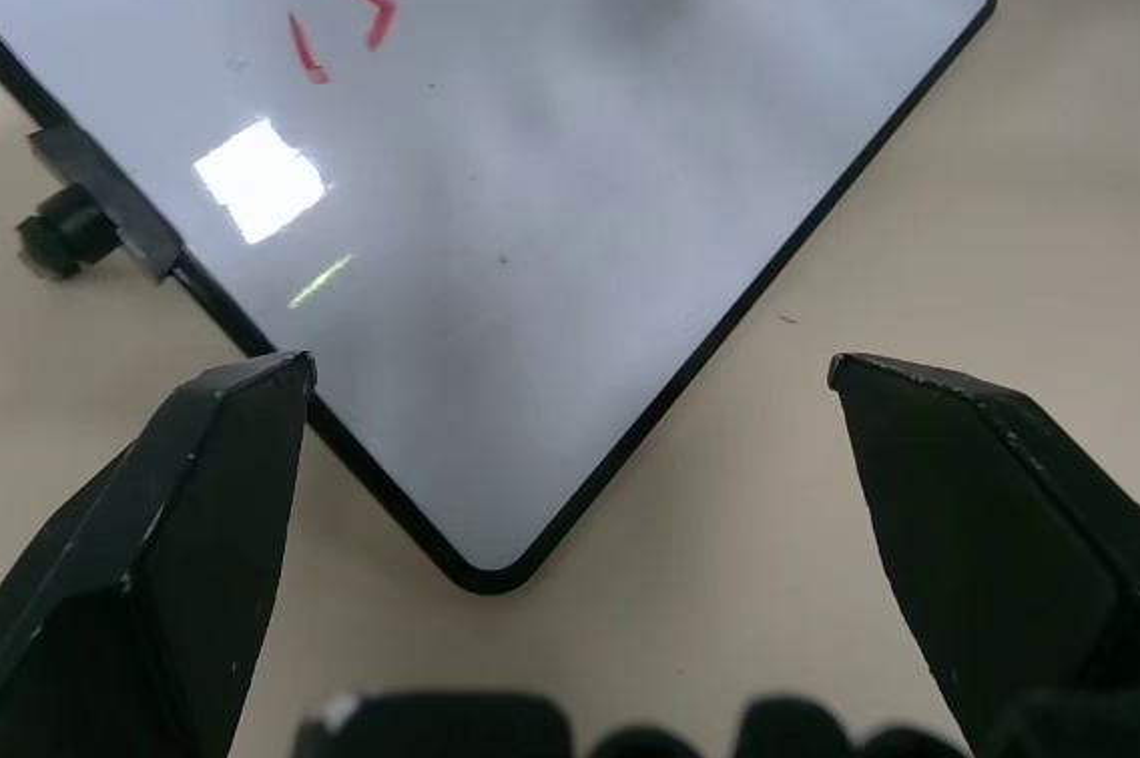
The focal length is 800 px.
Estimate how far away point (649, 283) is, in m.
0.18
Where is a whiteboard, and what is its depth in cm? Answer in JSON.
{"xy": [550, 229], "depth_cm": 17.3}
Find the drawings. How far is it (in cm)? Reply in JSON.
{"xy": [384, 11], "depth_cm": 16.4}
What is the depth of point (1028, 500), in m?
0.07
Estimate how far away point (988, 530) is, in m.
0.07
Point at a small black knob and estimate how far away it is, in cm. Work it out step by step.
Pixel: (67, 229)
Endpoints: (38, 205), (88, 265)
Size in pixels = √((88 - 38)² + (265 - 205)²) = 78 px
Physical size ≈ 1.2 cm
Distance from the camera = focal length · physical size / size in pixels = 800 · 1.2 / 78 = 12.3 cm
